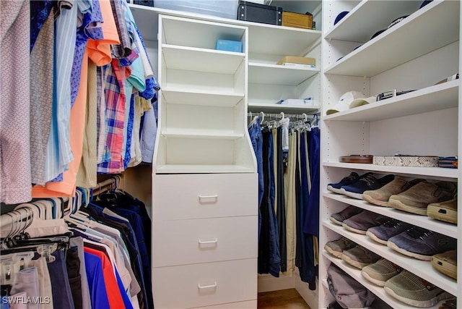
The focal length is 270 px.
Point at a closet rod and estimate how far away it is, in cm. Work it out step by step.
Pixel: (281, 116)
Opposite edges: (247, 113), (315, 116)
Apparent size = √((315 - 247)² + (116 - 113)²) = 68 px
True size ≈ 50.4 cm
Distance from the camera = focal length · true size / apparent size = 270 · 50.4 / 68 = 200.1 cm
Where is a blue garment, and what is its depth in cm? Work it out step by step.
Pixel: (306, 238)
Opposite edges: (302, 134), (310, 289)
Apparent size = √((310 - 302)² + (289 - 134)²) = 155 px
True size ≈ 96.4 cm
Distance from the camera = focal length · true size / apparent size = 270 · 96.4 / 155 = 167.9 cm
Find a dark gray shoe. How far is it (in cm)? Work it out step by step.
Pixel: (421, 243)
Opposite edges: (387, 242), (456, 244)
Apparent size = √((456 - 387)² + (244 - 242)²) = 69 px
True size ≈ 26.8 cm
Distance from the camera = focal length · true size / apparent size = 270 · 26.8 / 69 = 104.9 cm
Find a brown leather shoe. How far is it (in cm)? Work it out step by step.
Pixel: (423, 196)
Opposite edges: (390, 205), (456, 187)
Apparent size = √((456 - 390)² + (205 - 187)²) = 68 px
True size ≈ 27.1 cm
Distance from the camera = focal length · true size / apparent size = 270 · 27.1 / 68 = 107.6 cm
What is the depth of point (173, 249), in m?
1.447
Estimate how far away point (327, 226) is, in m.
1.445
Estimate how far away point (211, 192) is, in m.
1.500
